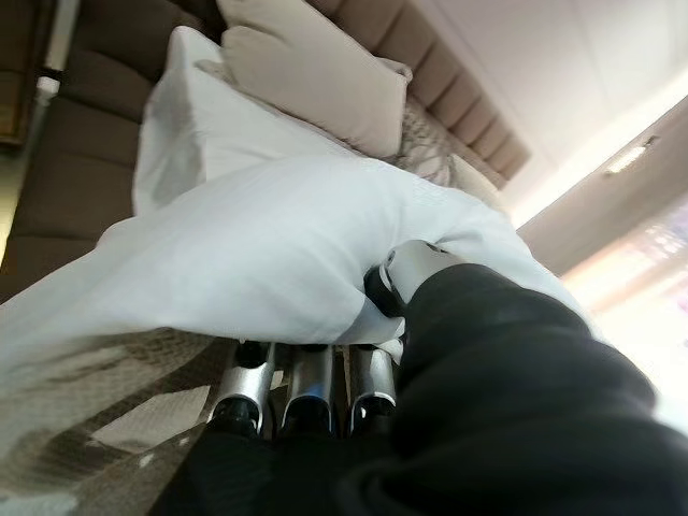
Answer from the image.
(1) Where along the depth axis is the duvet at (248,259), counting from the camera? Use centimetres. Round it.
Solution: Roughly 9 centimetres.
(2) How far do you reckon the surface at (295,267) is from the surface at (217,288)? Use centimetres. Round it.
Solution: Roughly 2 centimetres.
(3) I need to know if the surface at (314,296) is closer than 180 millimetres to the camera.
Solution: Yes.
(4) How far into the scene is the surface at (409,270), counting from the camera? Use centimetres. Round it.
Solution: Roughly 9 centimetres.
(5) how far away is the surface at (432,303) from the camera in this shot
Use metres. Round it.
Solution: Roughly 0.07 metres.
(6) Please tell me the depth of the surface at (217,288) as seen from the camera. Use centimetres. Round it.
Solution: Roughly 9 centimetres.
